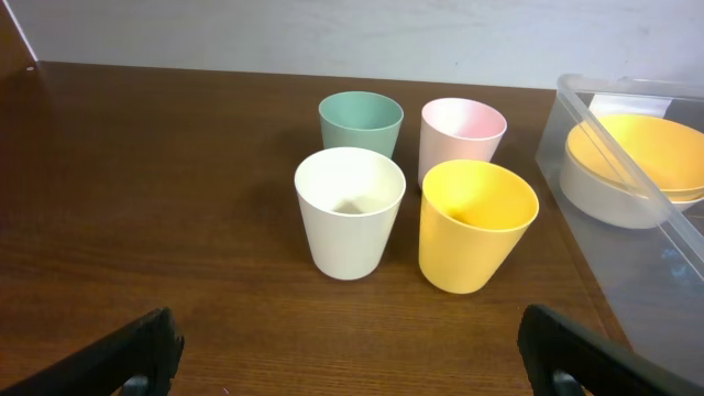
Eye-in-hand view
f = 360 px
If this picture were rotated 180 degrees, would the green cup seen at [360, 114] end up to the left or right of the yellow plastic cup seen at [480, 201]?
[A] left
[B] right
-> [B] right
Does a push to the left in the image carry the yellow plastic cup seen at [480, 201] toward or away from the green cup seen at [360, 114]?
[A] toward
[B] away from
-> [A] toward
If a printer prints this photo starting from its top edge, which of the green cup seen at [360, 114] or the yellow plastic cup seen at [480, 201] gets printed first?
[A] the green cup
[B] the yellow plastic cup
-> [A] the green cup
